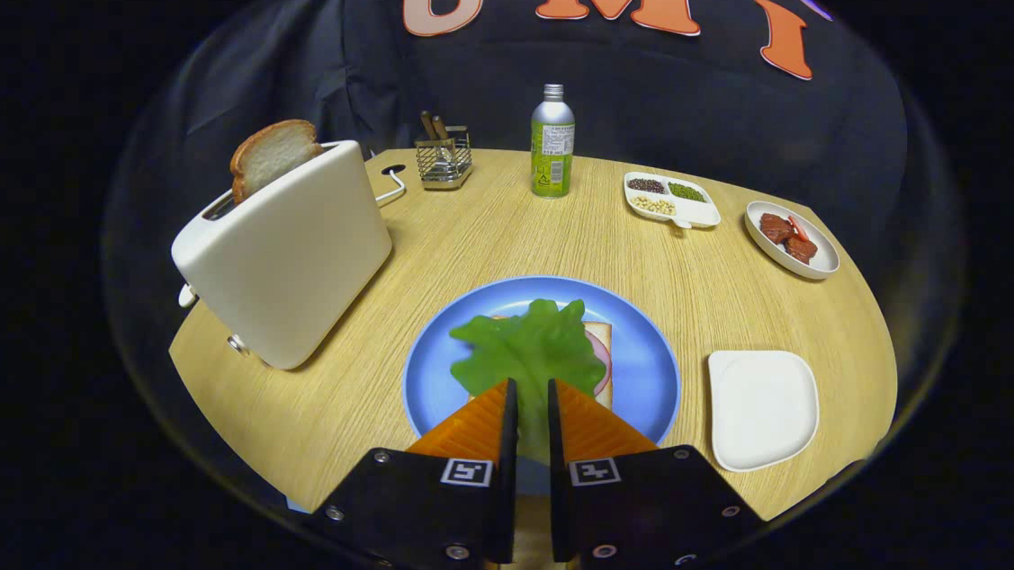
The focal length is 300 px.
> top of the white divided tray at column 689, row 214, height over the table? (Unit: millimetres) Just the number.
20
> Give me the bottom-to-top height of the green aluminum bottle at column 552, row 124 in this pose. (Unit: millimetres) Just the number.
191
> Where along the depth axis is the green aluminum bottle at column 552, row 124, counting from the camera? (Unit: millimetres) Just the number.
372
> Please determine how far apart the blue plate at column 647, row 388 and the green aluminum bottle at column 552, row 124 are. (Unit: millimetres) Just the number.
385
